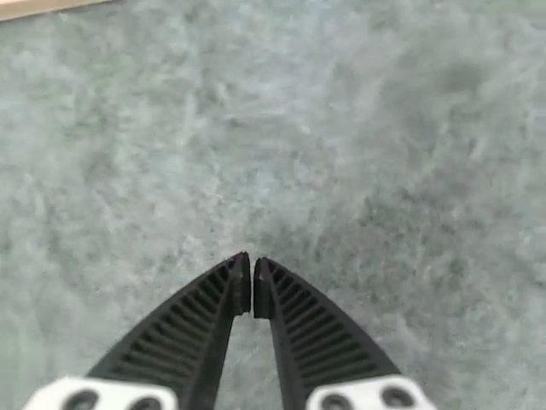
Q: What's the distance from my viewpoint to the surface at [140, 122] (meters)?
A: 0.152 meters.
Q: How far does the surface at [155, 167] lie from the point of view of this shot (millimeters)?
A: 152 millimeters.
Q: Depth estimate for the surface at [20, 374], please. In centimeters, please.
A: 14.5 centimeters.
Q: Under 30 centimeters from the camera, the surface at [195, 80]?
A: Yes.
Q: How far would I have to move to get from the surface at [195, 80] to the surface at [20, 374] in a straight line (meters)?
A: 0.130 meters.
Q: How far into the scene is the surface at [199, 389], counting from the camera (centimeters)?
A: 8.1 centimeters.
